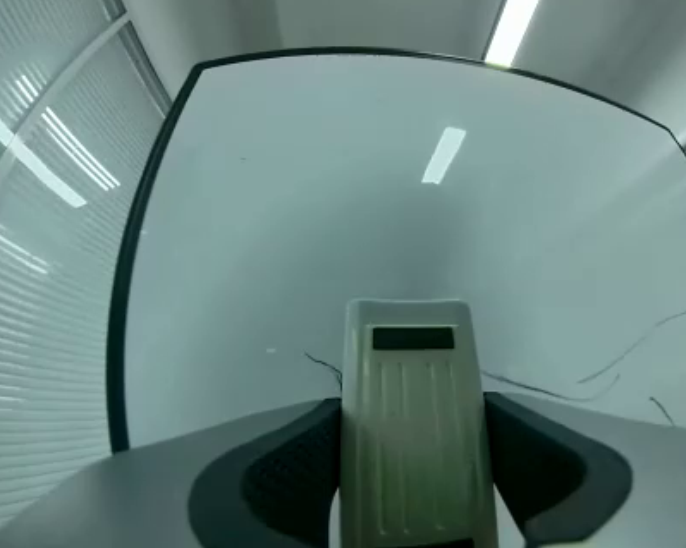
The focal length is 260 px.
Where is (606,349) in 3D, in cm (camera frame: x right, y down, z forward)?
(24.8, 7.6, 16.3)

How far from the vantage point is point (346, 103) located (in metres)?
0.281

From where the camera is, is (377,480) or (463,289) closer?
(377,480)

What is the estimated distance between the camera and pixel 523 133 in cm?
26.6

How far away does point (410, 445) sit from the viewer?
2.76 inches

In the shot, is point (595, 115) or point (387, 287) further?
point (595, 115)

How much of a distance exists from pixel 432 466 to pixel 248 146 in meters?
0.300

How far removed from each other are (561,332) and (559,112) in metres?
0.385

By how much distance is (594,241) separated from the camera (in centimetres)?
20.6

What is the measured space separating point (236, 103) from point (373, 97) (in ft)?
0.555

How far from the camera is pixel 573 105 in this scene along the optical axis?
306mm

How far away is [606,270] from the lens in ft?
0.633

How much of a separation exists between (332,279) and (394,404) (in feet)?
0.441

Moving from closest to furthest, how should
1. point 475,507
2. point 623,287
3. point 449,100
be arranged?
point 475,507 → point 623,287 → point 449,100

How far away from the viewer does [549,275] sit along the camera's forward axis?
195 mm

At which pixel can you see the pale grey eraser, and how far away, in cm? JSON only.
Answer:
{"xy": [410, 440], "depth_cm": 7.1}

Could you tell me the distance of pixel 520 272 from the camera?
0.198 metres

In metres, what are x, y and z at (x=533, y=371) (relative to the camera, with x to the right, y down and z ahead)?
(0.151, 0.082, 0.165)
